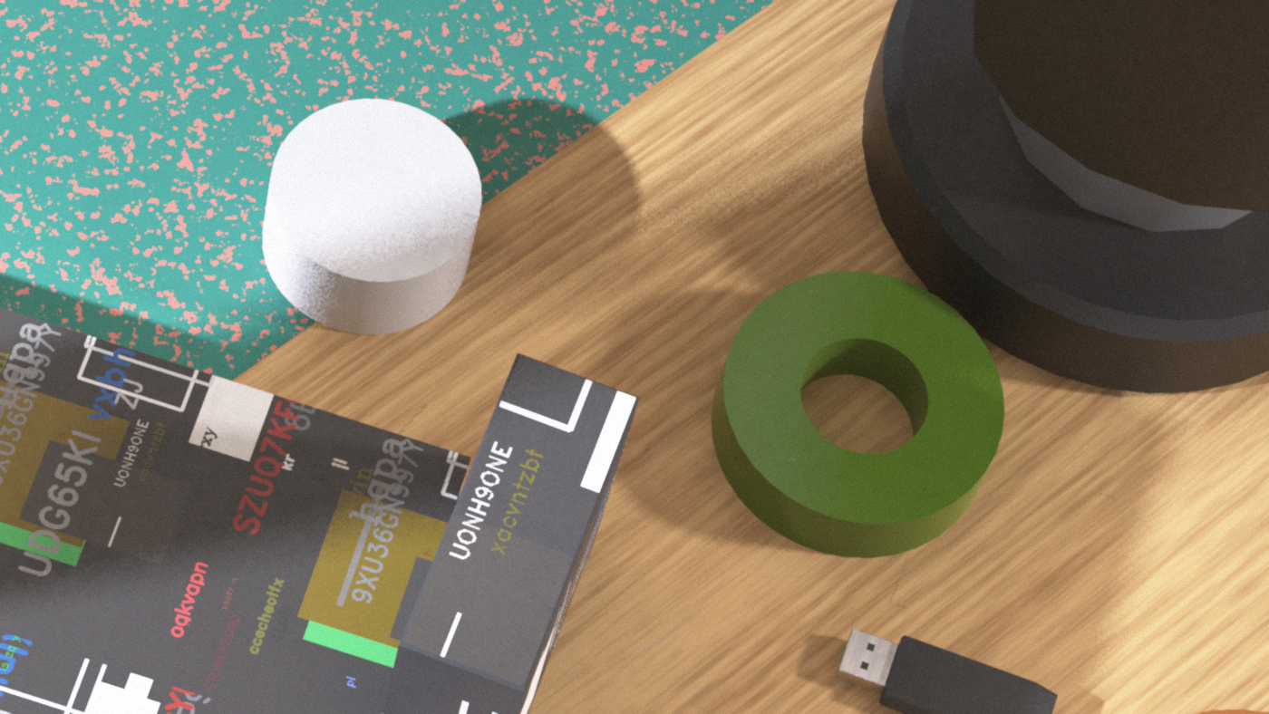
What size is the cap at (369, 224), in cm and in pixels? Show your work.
Physical span ≈ 5.8 cm
Opposite edges: (350, 332), (392, 101)
Apparent span = √((392 − 350)² + (332 − 101)²) = 235 px
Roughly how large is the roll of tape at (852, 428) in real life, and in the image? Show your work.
Physical span ≈ 7.3 cm
Opposite edges: (810, 548), (905, 281)
Apparent span = √((905 − 810)² + (548 − 281)²) = 283 px
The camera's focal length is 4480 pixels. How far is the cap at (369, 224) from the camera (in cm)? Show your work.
Distance from the camera = focal length × physical span ÷ apparent span = 4480 × 5.8 ÷ 235 = 110.6 cm
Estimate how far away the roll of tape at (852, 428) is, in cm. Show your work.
Distance from the camera = focal length × physical span ÷ apparent span = 4480 × 7.3 ÷ 283 = 115.6 cm
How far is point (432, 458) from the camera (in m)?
1.07
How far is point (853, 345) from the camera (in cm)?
110.7
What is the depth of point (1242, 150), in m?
1.04
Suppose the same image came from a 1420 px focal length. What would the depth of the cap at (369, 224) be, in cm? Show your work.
Distance from the camera = focal length × physical span ÷ apparent span = 1420 × 5.8 ÷ 235 = 35.0 cm
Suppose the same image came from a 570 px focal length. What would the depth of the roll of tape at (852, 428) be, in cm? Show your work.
Distance from the camera = focal length × physical span ÷ apparent span = 570 × 7.3 ÷ 283 = 14.7 cm
